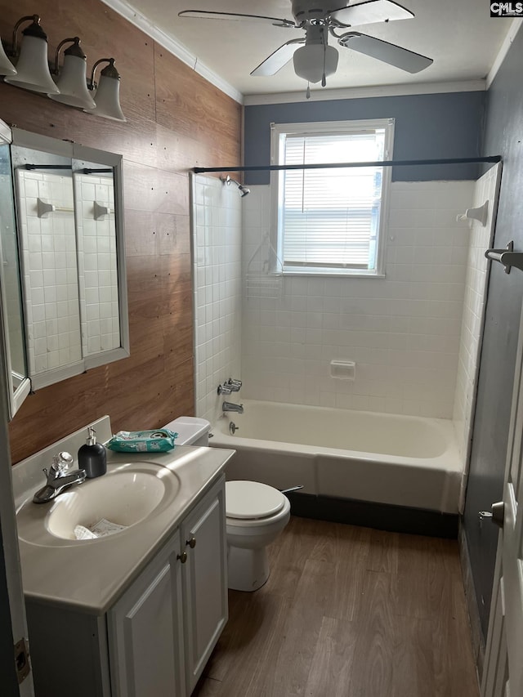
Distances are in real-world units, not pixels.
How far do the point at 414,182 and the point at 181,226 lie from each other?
1629mm

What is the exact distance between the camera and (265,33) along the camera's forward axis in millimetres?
2447

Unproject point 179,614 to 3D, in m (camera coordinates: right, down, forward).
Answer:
(-0.26, 0.84, 1.64)

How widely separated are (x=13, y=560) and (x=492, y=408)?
76.5 inches

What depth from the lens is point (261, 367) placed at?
3965 millimetres

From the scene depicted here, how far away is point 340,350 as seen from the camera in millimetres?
3775

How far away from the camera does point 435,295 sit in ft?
11.5

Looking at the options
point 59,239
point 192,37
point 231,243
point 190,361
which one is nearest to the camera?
point 59,239

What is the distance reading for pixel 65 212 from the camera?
1.82m

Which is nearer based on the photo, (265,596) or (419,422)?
(265,596)

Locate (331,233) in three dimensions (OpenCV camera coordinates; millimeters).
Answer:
(495, -817, 3658)

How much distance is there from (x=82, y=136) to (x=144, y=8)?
72 centimetres

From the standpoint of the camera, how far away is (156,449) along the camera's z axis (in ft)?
6.59

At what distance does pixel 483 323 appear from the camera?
8.64 feet

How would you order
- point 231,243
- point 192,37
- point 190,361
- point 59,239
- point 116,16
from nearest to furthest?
1. point 59,239
2. point 116,16
3. point 192,37
4. point 190,361
5. point 231,243

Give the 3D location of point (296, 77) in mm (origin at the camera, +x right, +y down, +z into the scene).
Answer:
(213, -1664, 3166)

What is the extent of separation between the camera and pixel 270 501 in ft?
8.20

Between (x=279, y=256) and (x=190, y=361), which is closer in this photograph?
(x=190, y=361)

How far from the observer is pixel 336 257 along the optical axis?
368 cm

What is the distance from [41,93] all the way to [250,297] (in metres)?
2.29

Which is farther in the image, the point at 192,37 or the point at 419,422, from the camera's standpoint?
the point at 419,422

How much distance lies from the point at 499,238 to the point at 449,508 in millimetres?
1502

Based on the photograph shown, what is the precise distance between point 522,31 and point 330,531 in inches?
102
